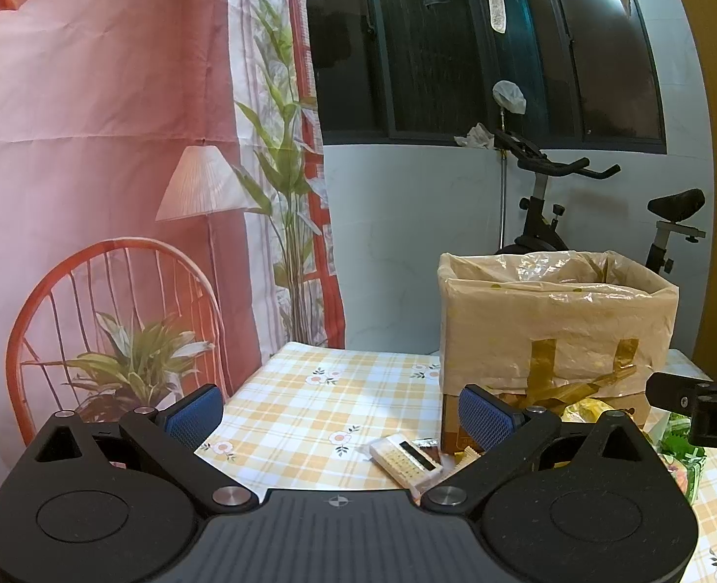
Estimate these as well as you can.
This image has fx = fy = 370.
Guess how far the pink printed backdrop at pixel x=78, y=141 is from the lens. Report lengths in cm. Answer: 32.1 cm or so.
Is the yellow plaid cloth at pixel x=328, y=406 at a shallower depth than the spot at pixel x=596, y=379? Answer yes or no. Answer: no
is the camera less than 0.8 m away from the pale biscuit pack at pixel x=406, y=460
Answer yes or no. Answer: yes
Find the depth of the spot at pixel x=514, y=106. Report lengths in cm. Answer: About 160.5 cm.
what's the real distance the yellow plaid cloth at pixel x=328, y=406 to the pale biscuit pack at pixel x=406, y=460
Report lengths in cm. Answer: approx 19.4 cm
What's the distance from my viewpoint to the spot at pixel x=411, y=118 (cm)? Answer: The spot at pixel x=411, y=118 sits about 159.3 cm away.
